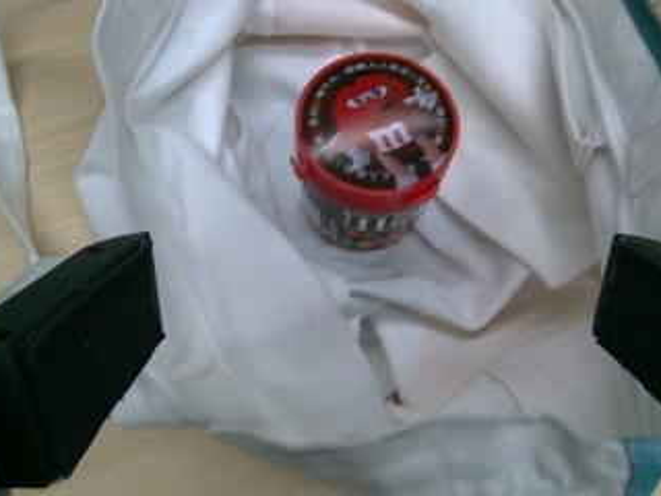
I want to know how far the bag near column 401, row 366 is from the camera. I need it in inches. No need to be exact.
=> 8 inches.
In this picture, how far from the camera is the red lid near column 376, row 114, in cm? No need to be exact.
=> 17 centimeters.
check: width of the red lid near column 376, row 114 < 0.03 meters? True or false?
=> False.
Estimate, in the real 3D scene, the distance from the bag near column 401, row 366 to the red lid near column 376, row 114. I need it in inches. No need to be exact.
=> 4 inches.
